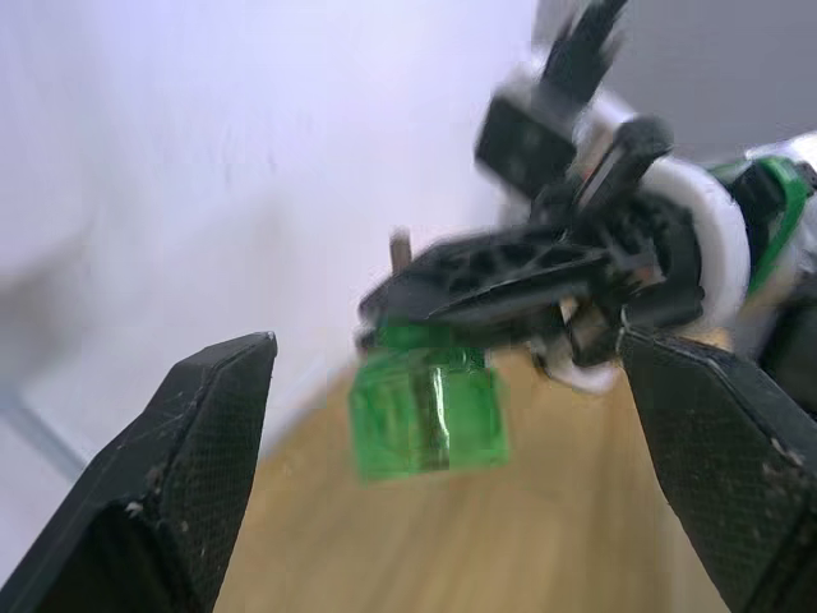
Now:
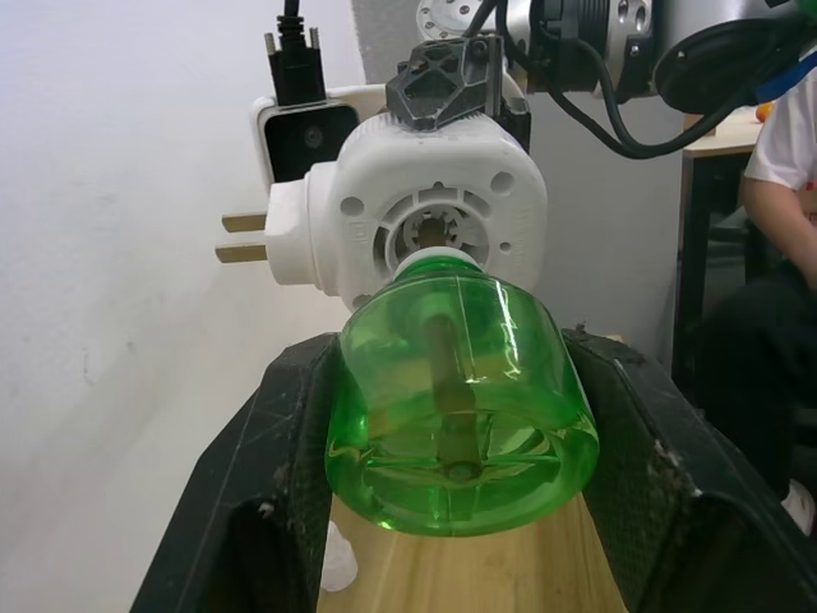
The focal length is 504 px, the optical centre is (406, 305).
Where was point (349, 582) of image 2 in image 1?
hidden
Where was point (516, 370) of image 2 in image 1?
moved
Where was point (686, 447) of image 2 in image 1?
on the gripper
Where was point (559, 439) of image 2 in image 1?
on the gripper
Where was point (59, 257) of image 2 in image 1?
[241, 45]
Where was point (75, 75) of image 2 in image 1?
out of view
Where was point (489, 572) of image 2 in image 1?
[557, 498]
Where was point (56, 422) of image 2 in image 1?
[203, 213]
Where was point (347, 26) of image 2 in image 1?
out of view
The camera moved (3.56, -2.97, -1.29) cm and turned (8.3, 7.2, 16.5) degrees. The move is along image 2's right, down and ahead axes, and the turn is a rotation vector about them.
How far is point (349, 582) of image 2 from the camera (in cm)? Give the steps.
Same point in image 1: hidden, so can't triangulate
Depth ≈ 29.4 cm
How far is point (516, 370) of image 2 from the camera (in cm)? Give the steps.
Same point in image 1: it moved, so can't triangulate
Depth ≈ 7.3 cm
